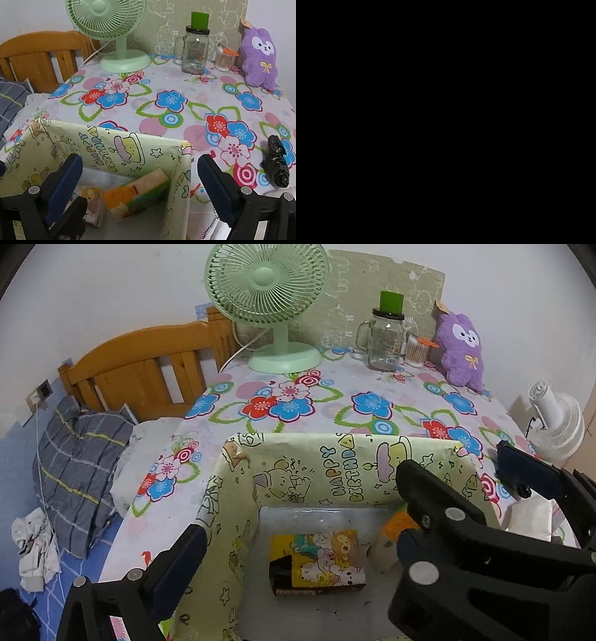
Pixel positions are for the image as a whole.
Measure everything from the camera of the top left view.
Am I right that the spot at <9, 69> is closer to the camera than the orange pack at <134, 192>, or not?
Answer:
No.
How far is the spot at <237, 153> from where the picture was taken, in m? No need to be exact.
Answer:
I'd estimate 0.26 m.
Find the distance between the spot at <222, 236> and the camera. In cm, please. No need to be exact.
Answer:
Approximately 15 cm.
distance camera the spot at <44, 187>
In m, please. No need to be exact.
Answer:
Approximately 0.07 m.
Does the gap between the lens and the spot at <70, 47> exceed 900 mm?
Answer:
No.
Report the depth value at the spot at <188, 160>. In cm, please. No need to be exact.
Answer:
15 cm from the camera.
